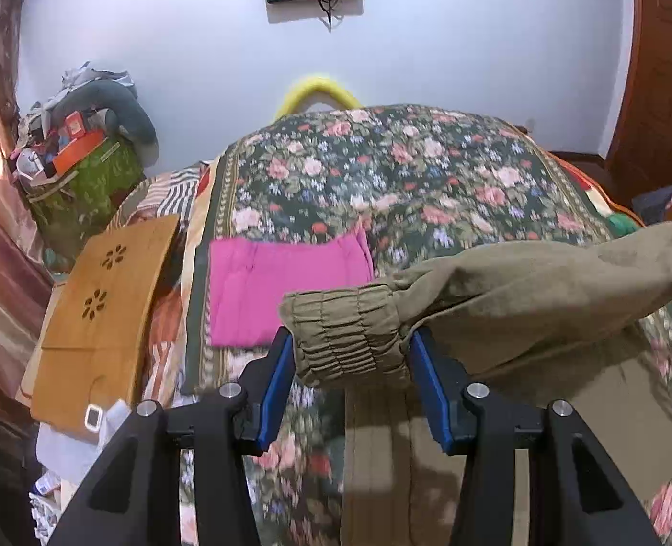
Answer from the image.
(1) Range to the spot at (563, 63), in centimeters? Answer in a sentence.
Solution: The depth of the spot at (563, 63) is 100.4 cm.
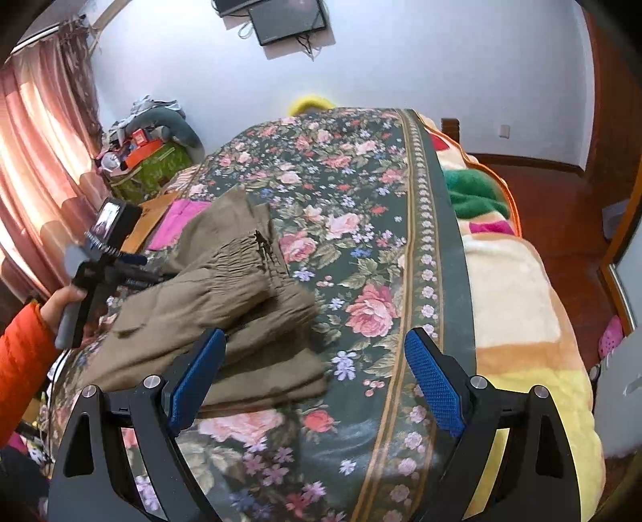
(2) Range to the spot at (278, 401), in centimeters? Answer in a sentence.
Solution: The depth of the spot at (278, 401) is 15.8 cm.
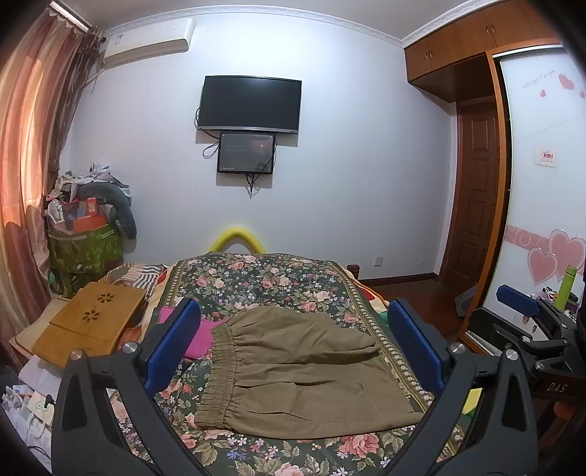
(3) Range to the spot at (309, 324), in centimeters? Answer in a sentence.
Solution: The depth of the spot at (309, 324) is 54.0 cm.
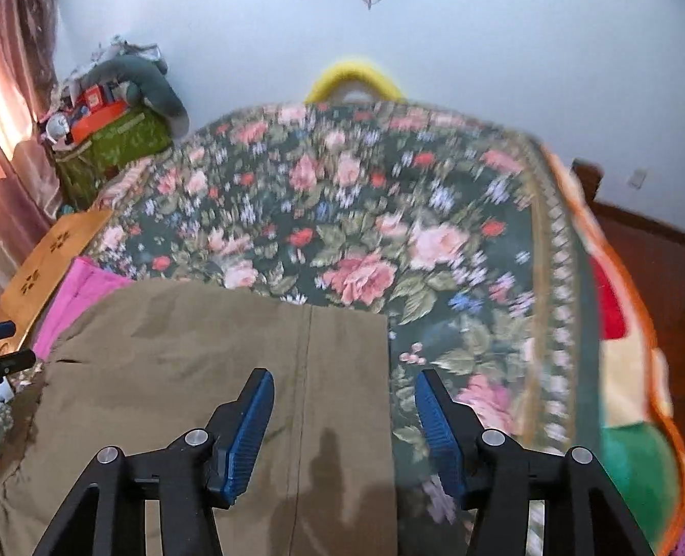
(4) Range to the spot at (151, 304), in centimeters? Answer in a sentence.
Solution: The depth of the spot at (151, 304) is 22.7 cm.
